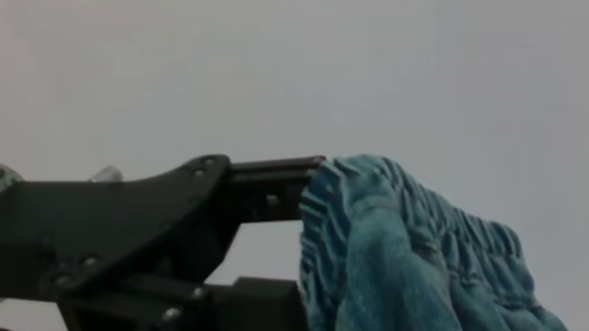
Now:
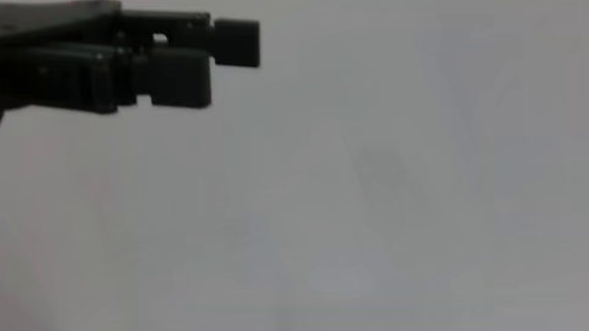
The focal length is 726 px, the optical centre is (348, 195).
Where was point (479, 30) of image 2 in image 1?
[521, 100]
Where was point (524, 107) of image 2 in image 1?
[583, 160]
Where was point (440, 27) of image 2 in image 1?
[485, 104]
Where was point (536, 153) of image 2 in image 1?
out of view
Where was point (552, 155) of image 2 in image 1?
out of view
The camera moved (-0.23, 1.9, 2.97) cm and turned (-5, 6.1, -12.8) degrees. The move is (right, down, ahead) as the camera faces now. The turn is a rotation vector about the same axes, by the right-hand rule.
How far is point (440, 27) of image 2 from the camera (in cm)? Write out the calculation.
Match in image 1: (485, 104)
Lens distortion: small
Without the rotation = (485, 104) rotated by (5, -6.1, 12.8) degrees = (432, 65)
Shift in y = 65 - 27 = 38 px
Pixels from centre = 65 - 195 = -130 px
Depth = (focal length × move down - pixels from centre × move ahead) / shift = (726 × 1.9 - (-130) × 2.97) / 38 = (1379.4 - (-386.1)) / 38 = 1765.5 / 38 = 46.5 cm
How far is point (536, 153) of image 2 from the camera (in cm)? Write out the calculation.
Match in image 1: out of view, so can't triangulate
Depth ≈ 46.4 cm
